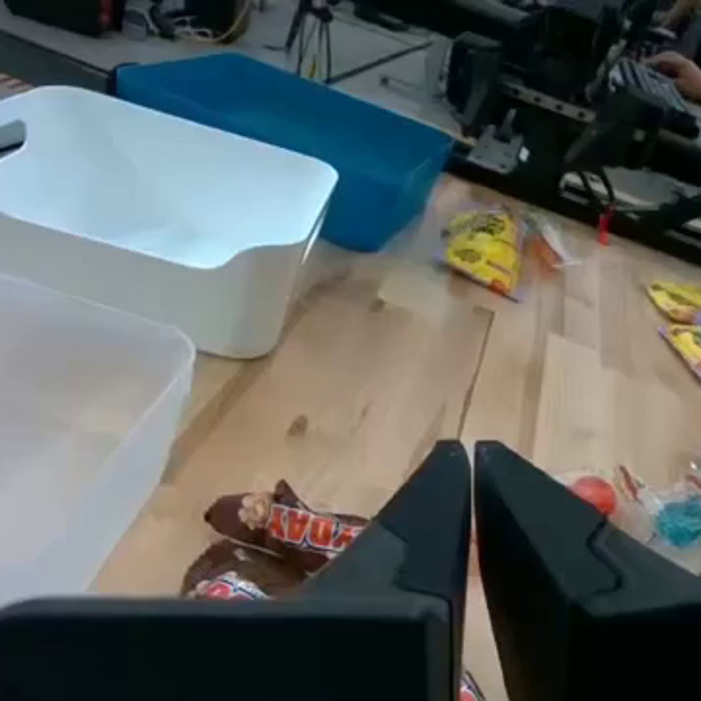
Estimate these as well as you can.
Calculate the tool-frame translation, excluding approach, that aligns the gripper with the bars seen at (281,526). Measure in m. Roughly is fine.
Left by 0.06 metres, down by 0.10 metres
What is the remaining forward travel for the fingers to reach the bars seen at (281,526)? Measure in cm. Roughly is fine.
~12 centimetres
